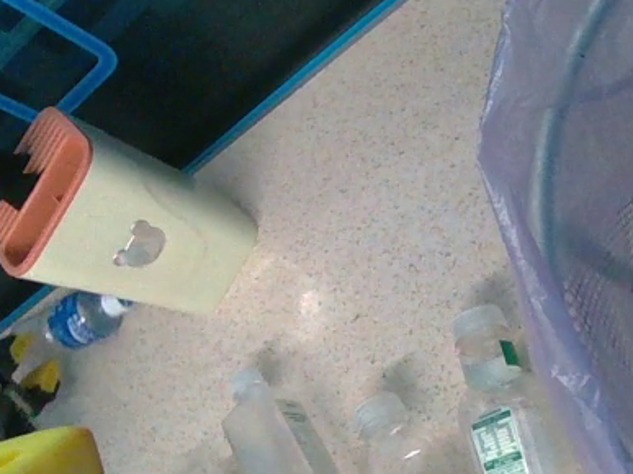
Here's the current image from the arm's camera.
> depth from camera for the spot at pixel (103, 175)
Options: 299 mm | 163 mm | 547 mm
547 mm
> Nearer to camera: the spot at pixel (596, 12), or the spot at pixel (401, 7)?
Options: the spot at pixel (401, 7) | the spot at pixel (596, 12)
the spot at pixel (596, 12)
> Identify the one closer to the camera: the spot at pixel (535, 100) or the spot at pixel (370, 210).
Options: the spot at pixel (535, 100) | the spot at pixel (370, 210)
the spot at pixel (535, 100)
> So how far away from us is the spot at pixel (385, 118) in this picture?
Options: 346 mm | 621 mm | 193 mm
621 mm
